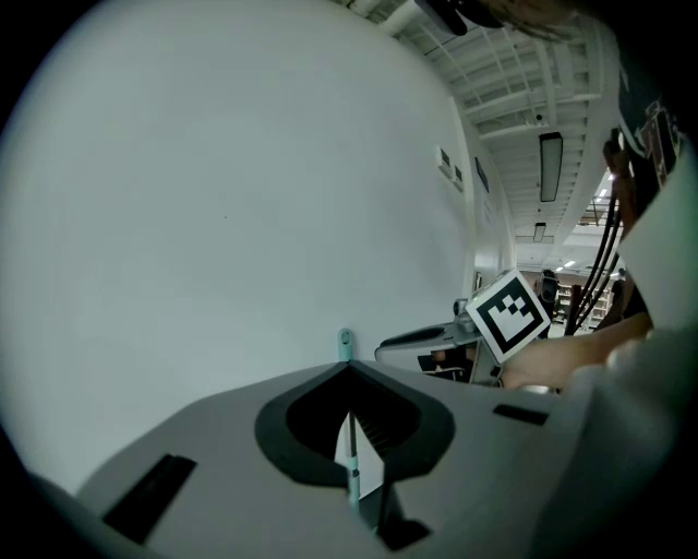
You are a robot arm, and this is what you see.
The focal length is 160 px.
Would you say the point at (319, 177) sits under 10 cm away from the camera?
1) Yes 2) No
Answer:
2
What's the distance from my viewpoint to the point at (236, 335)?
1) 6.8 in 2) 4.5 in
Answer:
1
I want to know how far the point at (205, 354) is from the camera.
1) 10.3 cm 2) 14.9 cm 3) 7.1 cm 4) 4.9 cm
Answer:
2
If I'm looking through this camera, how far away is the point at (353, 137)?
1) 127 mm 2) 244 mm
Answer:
2
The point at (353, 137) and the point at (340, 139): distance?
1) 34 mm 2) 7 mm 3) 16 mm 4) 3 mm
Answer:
1
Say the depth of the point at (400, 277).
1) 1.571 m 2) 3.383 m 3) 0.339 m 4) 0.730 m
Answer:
3
